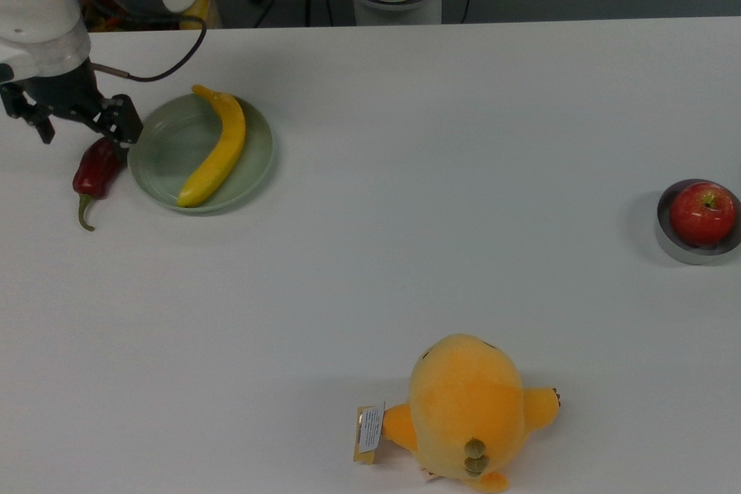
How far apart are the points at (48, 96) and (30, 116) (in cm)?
9.9
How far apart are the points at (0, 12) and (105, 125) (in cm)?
19.2
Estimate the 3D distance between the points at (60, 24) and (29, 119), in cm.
20.1
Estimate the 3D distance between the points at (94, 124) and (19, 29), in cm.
16.3
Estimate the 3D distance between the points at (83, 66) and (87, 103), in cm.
5.0
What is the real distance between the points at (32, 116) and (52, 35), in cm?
18.6
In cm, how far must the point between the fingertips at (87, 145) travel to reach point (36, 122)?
6.3
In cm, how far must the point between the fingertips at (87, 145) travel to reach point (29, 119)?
7.1
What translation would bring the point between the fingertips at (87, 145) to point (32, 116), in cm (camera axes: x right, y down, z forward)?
-3.5, -2.3, -5.7
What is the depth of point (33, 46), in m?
0.675
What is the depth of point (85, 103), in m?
0.789
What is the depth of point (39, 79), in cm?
72.3
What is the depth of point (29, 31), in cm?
66.2
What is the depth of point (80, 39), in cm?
71.0
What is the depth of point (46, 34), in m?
0.671
